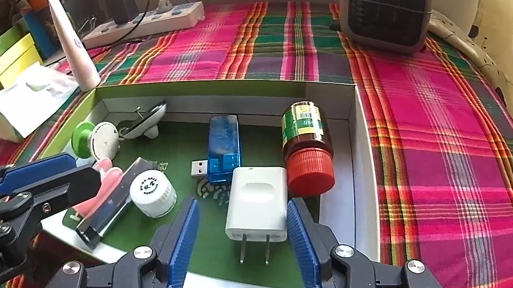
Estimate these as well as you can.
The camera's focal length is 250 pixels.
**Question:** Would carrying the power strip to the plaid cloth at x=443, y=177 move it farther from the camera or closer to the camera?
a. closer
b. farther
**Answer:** a

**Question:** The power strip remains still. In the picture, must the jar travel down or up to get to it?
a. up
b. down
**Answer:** a

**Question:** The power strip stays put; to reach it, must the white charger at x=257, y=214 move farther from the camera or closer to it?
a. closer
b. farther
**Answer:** b

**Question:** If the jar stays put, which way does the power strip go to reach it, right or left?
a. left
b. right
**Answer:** b

